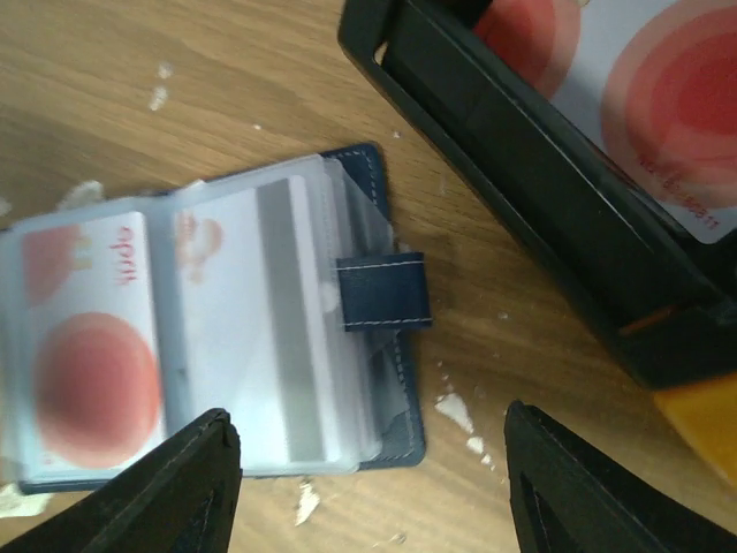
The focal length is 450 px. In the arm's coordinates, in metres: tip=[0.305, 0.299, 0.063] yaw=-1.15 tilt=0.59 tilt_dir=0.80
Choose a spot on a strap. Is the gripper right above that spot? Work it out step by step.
Strap: at (382, 287)
Spot straight below the gripper: (409, 395)
Offset right in the image: about -0.004 m
Offset up in the image: about 0.033 m
Image right, in the arm's axes = (cos(yaw), sin(yaw)) = (cos(-1.15), sin(-1.15)) = (0.408, -0.913)
Image up, in the arm's axes = (-sin(yaw), cos(yaw)) = (0.913, 0.408)
Move = offset right * image right + offset up * image up = -0.004 * (0.408, -0.913) + 0.033 * (0.913, 0.408) = (0.028, 0.017) m
Goal = tip + move = (0.305, 0.299) + (0.028, 0.017) = (0.333, 0.316) m
Length of the move = sqrt(0.028^2 + 0.017^2) = 0.033 m
Lined up (within 0.02 m)? 0.033 >= 0.02, so no
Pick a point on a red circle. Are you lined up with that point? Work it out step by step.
Red circle: at (98, 392)
Spot straight below the gripper: (409, 395)
Offset right in the image: about -0.105 m
Offset up in the image: about 0.000 m
Image right, in the arm's axes = (cos(yaw), sin(yaw)) = (cos(-1.15), sin(-1.15)) = (0.408, -0.913)
Image up, in the arm's axes = (-sin(yaw), cos(yaw)) = (0.913, 0.408)
Move = offset right * image right + offset up * image up = -0.105 * (0.408, -0.913) + 0.000 * (0.913, 0.408) = (-0.043, 0.096) m
Goal = tip + move = (0.305, 0.299) + (-0.043, 0.096) = (0.262, 0.395) m
Length of the move = sqrt((-0.043)^2 + 0.096^2) = 0.105 m
Lined up (within 0.02 m)? 0.105 >= 0.02, so no
